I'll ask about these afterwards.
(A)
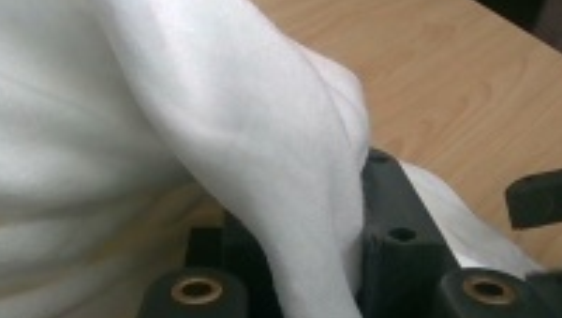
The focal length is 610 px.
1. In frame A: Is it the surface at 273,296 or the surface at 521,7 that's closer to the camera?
surface at 273,296
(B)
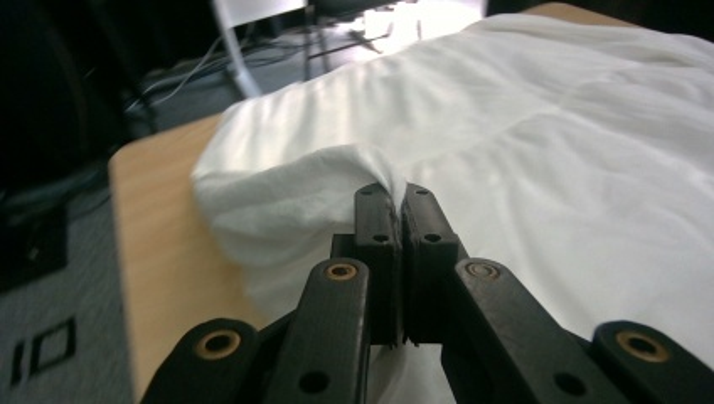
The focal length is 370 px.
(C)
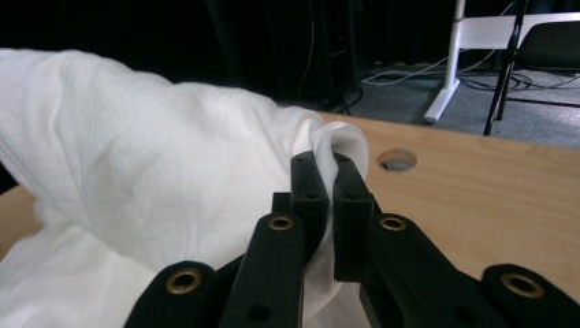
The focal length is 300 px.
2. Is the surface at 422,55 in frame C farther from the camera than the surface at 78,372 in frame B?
yep
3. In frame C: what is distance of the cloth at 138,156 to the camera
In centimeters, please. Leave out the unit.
17.0
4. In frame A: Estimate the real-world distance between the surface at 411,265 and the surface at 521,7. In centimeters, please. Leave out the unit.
147.5
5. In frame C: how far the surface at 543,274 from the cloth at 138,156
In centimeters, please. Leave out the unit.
30.9
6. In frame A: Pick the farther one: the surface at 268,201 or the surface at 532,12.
surface at 532,12
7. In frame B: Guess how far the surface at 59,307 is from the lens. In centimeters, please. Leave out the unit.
100.4
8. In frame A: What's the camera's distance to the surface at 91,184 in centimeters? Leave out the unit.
8.9
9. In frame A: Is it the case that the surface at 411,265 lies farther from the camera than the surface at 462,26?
nope
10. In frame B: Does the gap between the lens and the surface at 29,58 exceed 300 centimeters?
nope
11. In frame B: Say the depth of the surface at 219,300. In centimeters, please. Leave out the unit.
30.4
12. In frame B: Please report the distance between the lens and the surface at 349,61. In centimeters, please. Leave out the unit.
188.2
